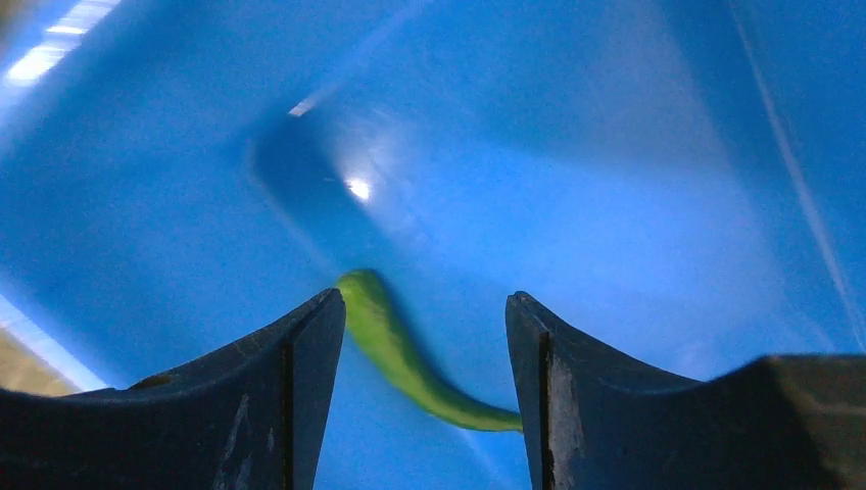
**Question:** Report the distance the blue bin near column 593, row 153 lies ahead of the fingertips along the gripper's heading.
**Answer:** 0.091 metres

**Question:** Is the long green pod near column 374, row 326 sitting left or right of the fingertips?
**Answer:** Left

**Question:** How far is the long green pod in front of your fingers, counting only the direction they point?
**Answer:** 0.043 metres

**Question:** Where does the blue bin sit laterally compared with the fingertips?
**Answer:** 0.080 metres right

